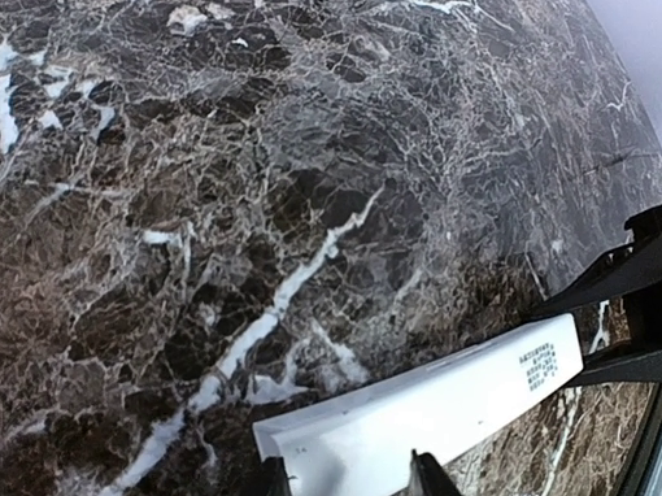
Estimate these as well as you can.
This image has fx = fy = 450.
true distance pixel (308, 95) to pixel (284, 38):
27mm
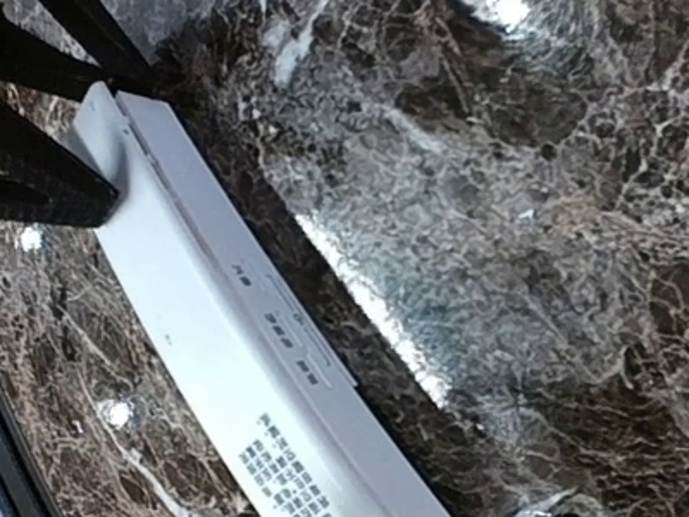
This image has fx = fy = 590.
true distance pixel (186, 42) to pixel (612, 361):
146mm
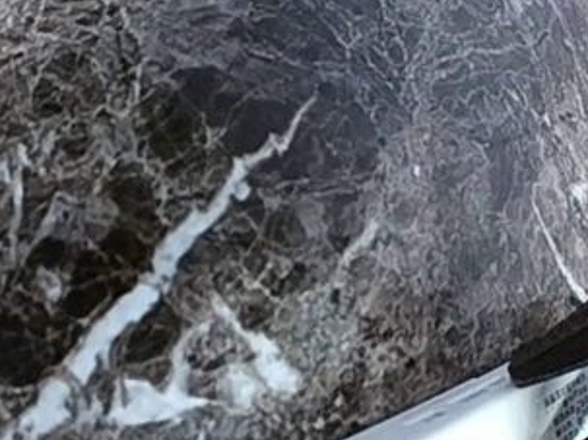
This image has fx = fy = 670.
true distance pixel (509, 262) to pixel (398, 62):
70mm
